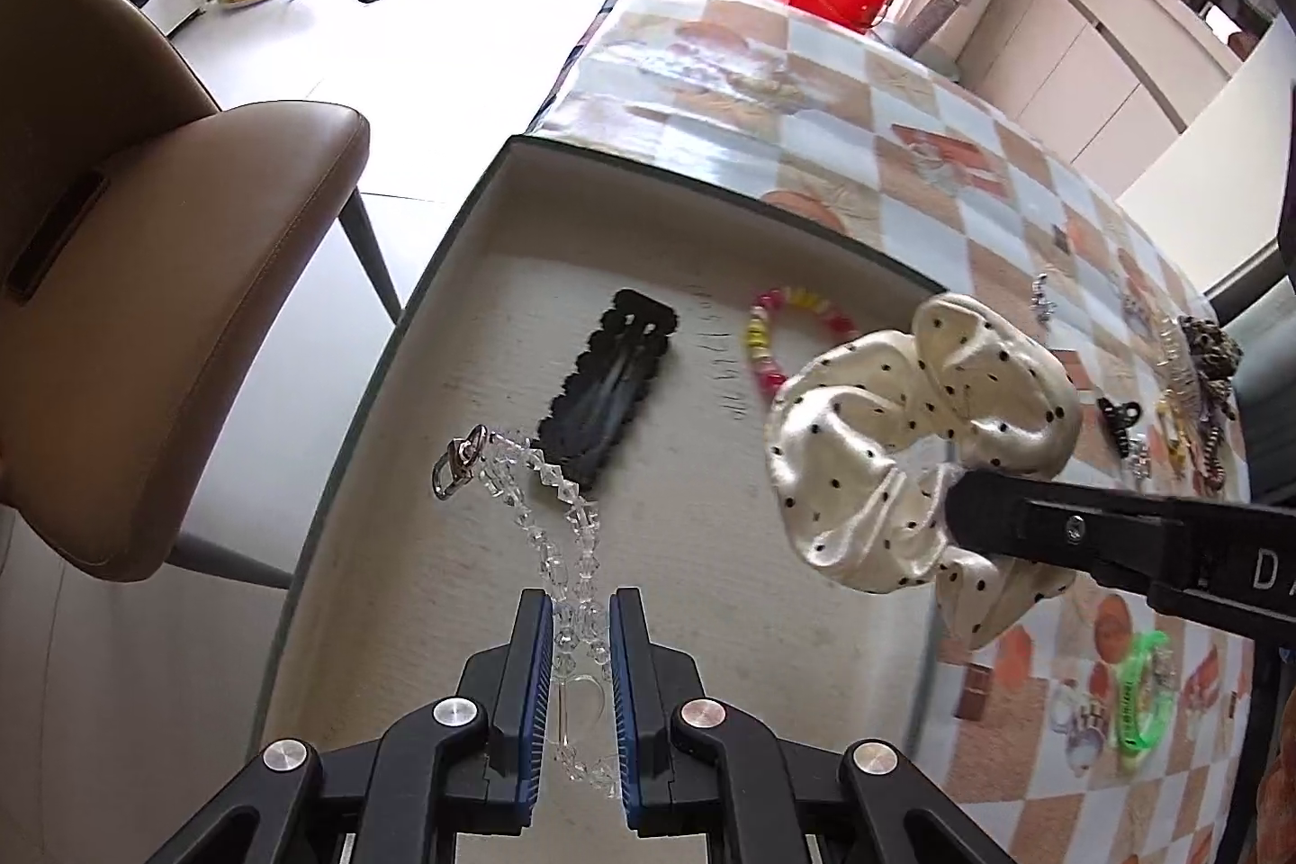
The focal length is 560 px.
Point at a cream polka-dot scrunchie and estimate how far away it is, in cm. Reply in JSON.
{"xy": [892, 434], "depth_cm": 13.1}
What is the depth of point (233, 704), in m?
0.66
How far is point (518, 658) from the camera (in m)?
0.09
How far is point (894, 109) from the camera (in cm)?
29.6
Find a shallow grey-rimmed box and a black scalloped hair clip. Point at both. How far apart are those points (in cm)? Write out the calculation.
Shallow grey-rimmed box: at (487, 200), depth: about 20.7 cm
Black scalloped hair clip: at (613, 380), depth: about 20.4 cm
Gap across the image: about 9.2 cm
Depth gap = 20.7 - 20.4 = 0.3 cm
Total distance = sqrt(gap across the image^2 + depth gap^2) = sqrt(9.2^2 + 0.3^2) = 9.2 cm
